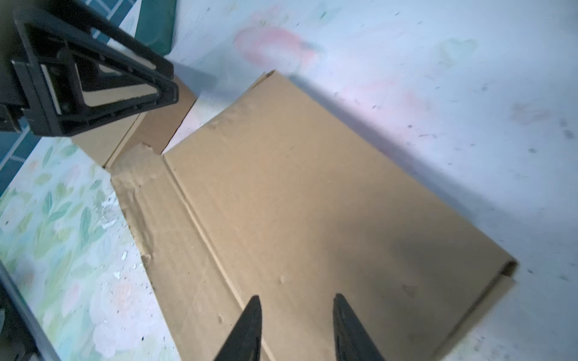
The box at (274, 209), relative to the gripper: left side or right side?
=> left
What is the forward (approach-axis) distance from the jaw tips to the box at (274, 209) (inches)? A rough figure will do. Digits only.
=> 4
